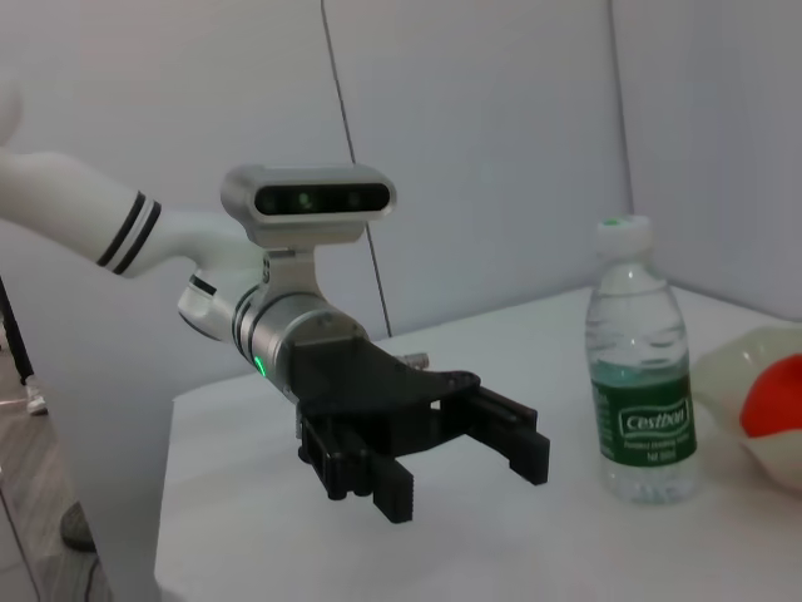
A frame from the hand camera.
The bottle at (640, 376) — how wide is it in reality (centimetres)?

5.9 cm

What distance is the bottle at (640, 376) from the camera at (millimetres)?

447 mm

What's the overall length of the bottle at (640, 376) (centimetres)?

17.4 cm

